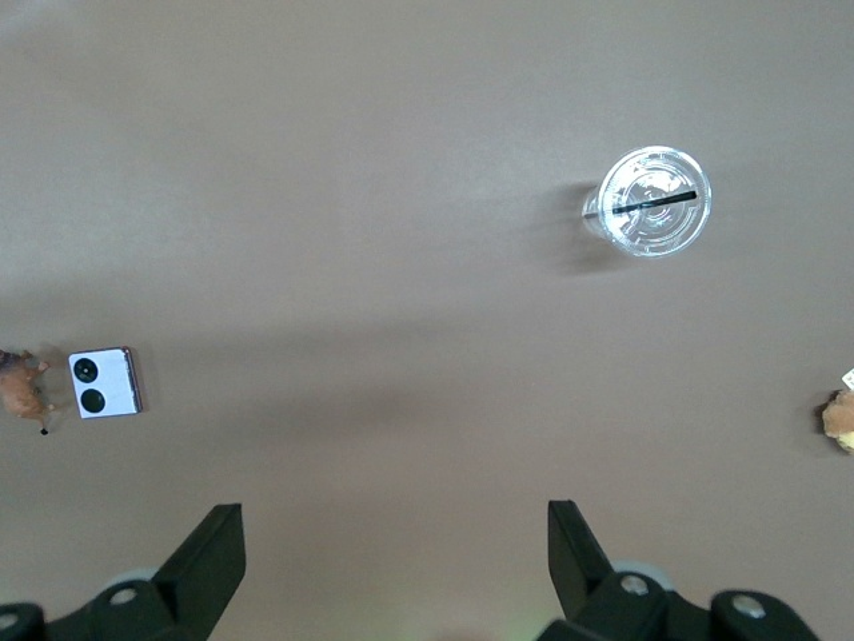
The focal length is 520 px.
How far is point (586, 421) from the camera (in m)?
0.629
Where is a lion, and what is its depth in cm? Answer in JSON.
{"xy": [20, 387], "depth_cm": 62.2}
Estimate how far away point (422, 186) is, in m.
0.597
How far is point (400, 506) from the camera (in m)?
0.659
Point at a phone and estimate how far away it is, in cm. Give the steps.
Location: (106, 382)
Edge pixels: (99, 348), (110, 417)
Apparent size = √((110 − 99)² + (417 − 348)²) = 70 px
Physical size ≈ 8.7 cm
Depth = focal length × physical size ÷ apparent size = 520 × 8.7 ÷ 70 = 64.6 cm
